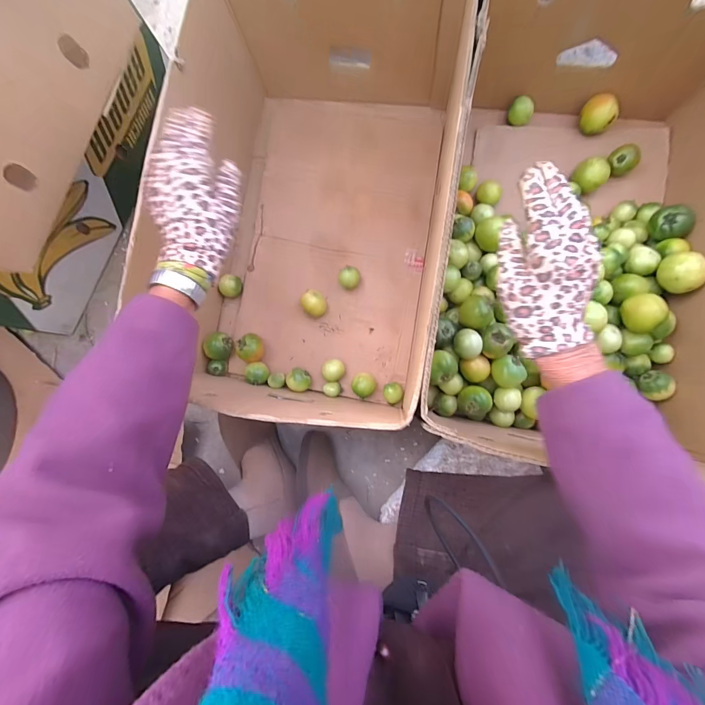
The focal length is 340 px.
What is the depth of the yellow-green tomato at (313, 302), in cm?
55.1
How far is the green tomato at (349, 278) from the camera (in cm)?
55.4
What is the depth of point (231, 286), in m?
0.558
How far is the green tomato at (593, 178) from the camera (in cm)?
51.9
